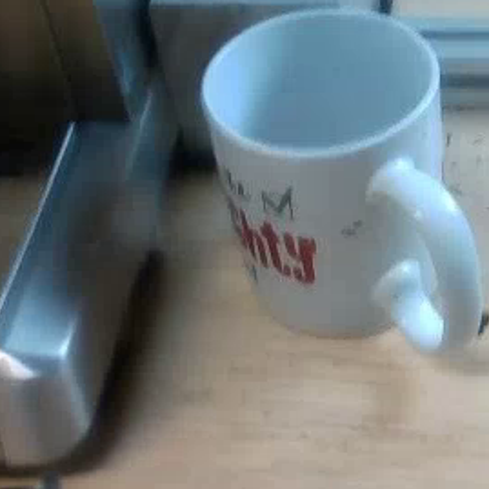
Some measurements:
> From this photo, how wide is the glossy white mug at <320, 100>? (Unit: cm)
7.5 centimetres
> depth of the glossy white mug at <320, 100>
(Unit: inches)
16.9 inches
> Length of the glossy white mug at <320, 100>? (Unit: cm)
12.1 centimetres
